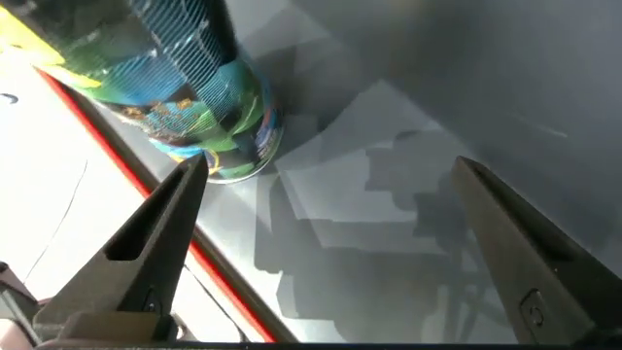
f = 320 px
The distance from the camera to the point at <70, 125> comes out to 209 millimetres.
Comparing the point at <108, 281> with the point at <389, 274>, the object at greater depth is the point at <389, 274>.
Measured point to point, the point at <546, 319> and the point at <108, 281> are 102 millimetres apart.
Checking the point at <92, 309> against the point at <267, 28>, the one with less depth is the point at <92, 309>.
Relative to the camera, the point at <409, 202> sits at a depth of 189 millimetres.
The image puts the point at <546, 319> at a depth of 75 millimetres.
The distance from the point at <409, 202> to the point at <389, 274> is 44 millimetres.
